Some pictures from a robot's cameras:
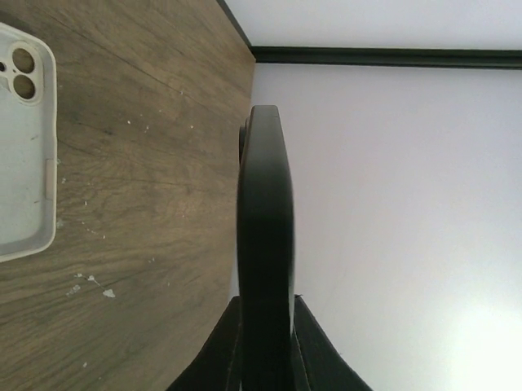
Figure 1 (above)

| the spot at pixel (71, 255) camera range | 28.2 centimetres. |
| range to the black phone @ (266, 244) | 5.7 centimetres. |
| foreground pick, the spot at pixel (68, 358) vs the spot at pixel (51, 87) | The spot at pixel (51, 87). |
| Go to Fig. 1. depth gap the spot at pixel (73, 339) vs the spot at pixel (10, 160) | 8.0 centimetres. |
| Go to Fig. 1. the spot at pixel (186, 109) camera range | 45.0 centimetres. |
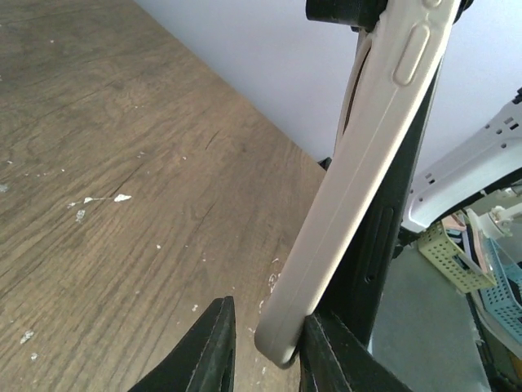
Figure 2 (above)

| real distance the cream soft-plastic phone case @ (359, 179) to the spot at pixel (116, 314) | 29.1 centimetres. |
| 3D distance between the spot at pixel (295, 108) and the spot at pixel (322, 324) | 70.3 centimetres. |
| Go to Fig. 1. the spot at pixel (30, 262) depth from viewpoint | 24.4 centimetres. |
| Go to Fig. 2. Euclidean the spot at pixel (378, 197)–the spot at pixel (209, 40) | 70.4 centimetres. |
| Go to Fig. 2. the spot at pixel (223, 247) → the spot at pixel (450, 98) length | 56.7 centimetres. |
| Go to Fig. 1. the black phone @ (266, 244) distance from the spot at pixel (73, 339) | 32.3 centimetres. |
